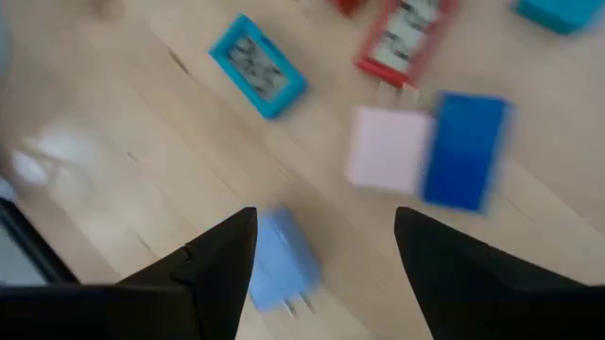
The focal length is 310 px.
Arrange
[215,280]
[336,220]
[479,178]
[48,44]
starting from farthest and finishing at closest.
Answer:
[48,44] > [336,220] > [479,178] > [215,280]

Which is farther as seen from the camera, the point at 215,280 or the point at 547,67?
the point at 547,67

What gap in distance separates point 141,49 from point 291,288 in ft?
0.696

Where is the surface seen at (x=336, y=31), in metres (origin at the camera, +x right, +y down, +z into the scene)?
(0.022, -0.086, 0.193)

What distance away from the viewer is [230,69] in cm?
20.3

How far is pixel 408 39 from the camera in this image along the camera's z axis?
0.171 metres

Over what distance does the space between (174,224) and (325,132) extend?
0.145 m

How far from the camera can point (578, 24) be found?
14.5 cm

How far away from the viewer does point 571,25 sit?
0.147 meters

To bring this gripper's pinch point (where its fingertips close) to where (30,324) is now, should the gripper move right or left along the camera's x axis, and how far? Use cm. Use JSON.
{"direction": "left", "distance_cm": 4.2}

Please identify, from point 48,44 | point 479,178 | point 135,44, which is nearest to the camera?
point 479,178

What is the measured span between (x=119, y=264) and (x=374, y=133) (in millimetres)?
251

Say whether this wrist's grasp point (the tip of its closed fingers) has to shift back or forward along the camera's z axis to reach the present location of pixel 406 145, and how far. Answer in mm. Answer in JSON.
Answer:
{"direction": "forward", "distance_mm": 54}

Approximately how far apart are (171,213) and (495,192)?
0.755ft

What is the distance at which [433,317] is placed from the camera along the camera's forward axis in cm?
8.2

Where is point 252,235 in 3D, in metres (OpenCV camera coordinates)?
(-0.015, 0.021, 0.096)

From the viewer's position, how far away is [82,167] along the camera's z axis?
273 millimetres

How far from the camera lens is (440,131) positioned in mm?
164

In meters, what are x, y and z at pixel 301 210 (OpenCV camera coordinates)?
(0.000, 0.030, 0.214)

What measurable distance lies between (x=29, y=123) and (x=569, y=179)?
423 millimetres

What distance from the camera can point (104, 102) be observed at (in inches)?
10.13

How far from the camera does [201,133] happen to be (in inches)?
9.12

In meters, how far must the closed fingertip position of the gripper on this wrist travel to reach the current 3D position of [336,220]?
0.101

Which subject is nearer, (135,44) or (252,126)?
(252,126)

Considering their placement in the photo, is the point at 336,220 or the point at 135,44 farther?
the point at 135,44

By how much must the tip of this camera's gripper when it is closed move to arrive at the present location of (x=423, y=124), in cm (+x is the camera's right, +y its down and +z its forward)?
(5.3, -4.1, 5.0)

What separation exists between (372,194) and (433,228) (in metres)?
0.113
